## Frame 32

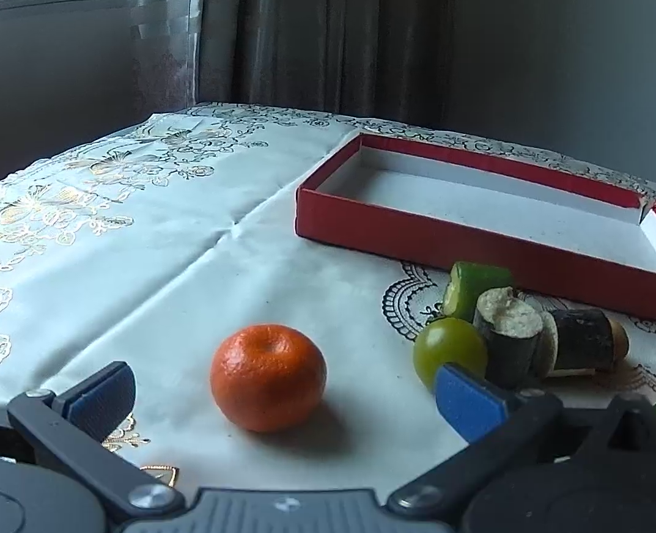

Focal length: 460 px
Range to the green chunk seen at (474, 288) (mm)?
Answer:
It's 229 mm away.
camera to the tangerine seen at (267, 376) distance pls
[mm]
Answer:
The tangerine seen at (267, 376) sits about 158 mm away.
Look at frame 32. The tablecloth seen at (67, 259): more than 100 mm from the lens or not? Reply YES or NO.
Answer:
YES
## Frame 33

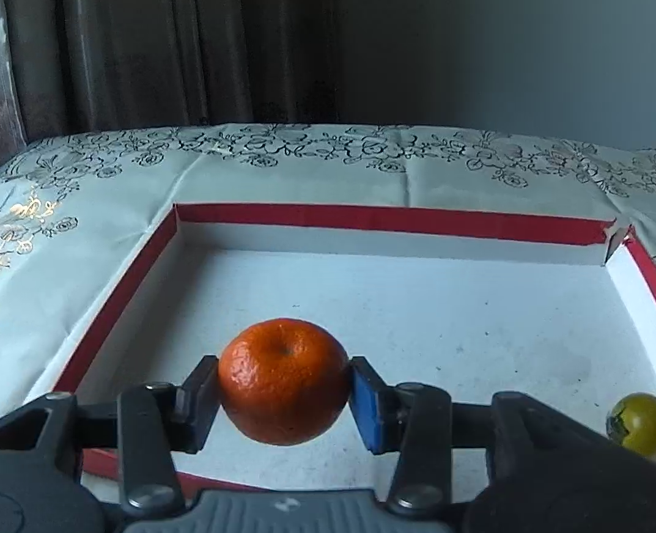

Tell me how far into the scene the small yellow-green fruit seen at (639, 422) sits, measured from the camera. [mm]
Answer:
Its depth is about 160 mm.
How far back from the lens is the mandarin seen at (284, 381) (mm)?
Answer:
It's 124 mm away.
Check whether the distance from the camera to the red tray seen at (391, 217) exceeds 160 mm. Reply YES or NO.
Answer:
YES
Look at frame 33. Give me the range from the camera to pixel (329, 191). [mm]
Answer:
373 mm or so.
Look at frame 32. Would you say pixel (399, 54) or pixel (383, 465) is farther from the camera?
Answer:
The farther one is pixel (399, 54).
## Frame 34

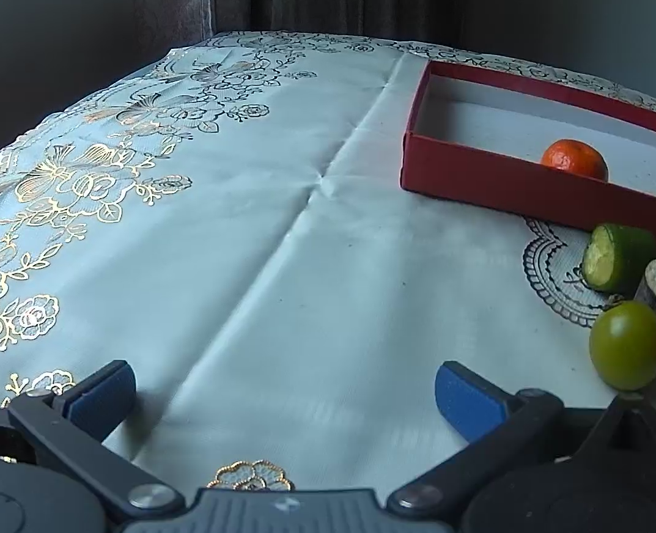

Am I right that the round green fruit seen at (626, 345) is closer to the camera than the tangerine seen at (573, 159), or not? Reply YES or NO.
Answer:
YES
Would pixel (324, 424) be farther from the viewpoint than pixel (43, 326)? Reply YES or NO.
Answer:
NO
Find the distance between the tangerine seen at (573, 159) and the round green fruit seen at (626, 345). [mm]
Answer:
Around 131 mm.
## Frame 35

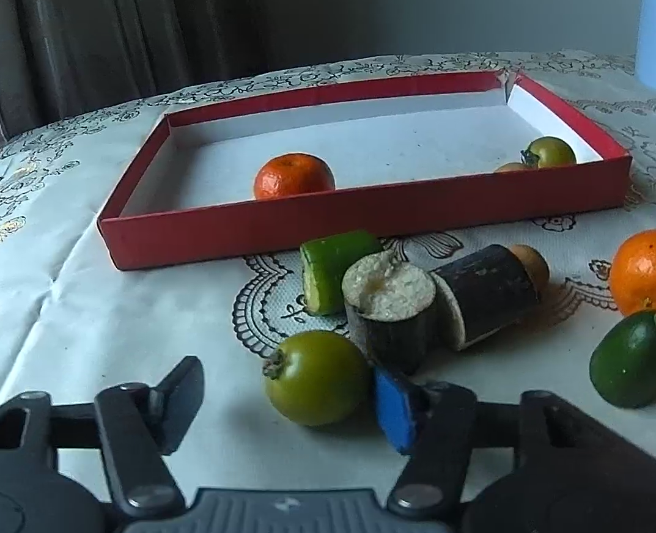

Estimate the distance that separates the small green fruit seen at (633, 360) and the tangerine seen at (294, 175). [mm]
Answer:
Estimated: 183 mm.
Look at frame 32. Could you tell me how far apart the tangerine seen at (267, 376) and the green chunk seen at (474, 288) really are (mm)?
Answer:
Roughly 123 mm.
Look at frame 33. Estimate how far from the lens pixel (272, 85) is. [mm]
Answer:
1039 mm or so.
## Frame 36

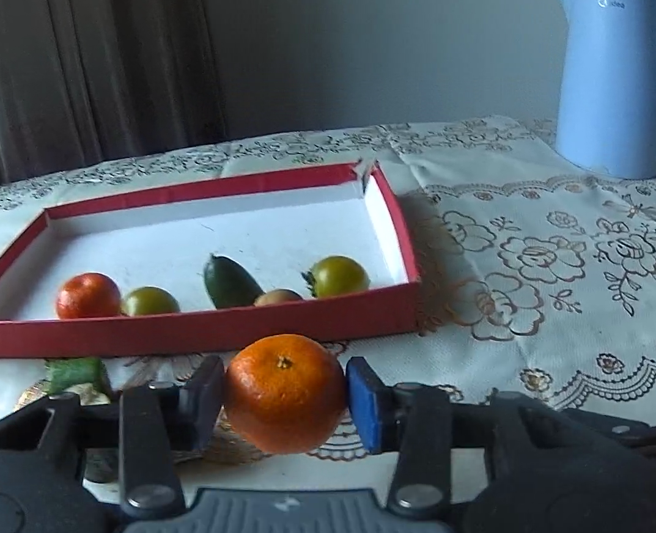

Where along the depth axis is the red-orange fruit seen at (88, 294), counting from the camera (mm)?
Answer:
Around 255 mm.
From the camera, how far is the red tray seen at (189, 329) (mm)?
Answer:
I'd say 240 mm.
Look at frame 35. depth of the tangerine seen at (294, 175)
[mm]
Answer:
It's 237 mm away.
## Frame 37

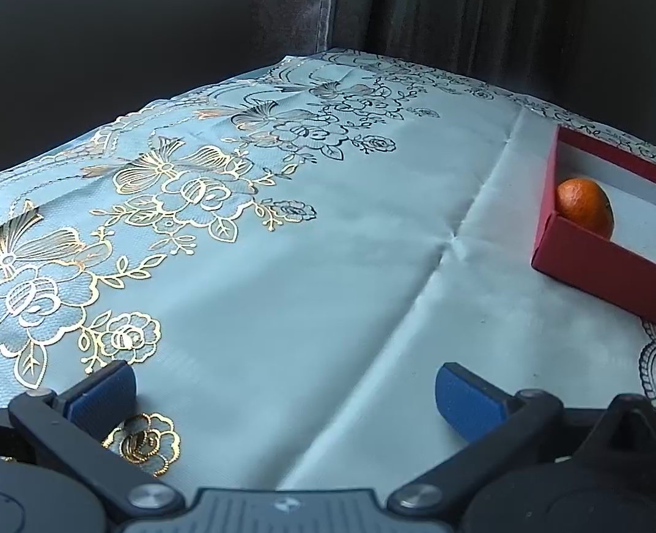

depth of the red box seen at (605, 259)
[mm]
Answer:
About 204 mm from the camera.
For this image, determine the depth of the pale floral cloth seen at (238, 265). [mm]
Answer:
Roughly 208 mm from the viewpoint.
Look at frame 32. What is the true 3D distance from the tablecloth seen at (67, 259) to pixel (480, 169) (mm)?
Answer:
It's about 369 mm.
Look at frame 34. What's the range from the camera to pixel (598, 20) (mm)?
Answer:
Maybe 904 mm.
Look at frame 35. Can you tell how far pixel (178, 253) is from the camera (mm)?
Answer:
It's 233 mm away.
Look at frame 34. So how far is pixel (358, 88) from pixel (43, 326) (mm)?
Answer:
Estimated: 334 mm.
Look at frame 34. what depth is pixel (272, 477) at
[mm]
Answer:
Somewhere near 127 mm.
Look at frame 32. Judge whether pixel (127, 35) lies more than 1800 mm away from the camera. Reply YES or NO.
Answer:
NO
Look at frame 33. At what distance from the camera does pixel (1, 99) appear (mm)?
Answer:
I'd say 492 mm.
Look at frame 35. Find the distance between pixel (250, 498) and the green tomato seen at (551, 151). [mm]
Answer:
Looks like 259 mm.
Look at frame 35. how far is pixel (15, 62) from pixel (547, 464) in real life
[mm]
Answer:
It's about 793 mm.
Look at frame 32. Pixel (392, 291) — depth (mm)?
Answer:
Roughly 266 mm from the viewpoint.
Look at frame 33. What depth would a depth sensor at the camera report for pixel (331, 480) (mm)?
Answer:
177 mm from the camera.
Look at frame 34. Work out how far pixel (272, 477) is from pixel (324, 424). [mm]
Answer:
It's about 25 mm.
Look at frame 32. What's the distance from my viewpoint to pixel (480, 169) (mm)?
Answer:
424 mm.
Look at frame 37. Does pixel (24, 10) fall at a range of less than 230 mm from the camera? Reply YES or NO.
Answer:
NO
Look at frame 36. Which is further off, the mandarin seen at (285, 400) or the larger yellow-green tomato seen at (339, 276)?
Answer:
I'd go with the larger yellow-green tomato.
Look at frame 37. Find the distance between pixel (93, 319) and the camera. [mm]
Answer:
About 168 mm.
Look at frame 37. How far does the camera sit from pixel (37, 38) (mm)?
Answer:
About 530 mm from the camera.
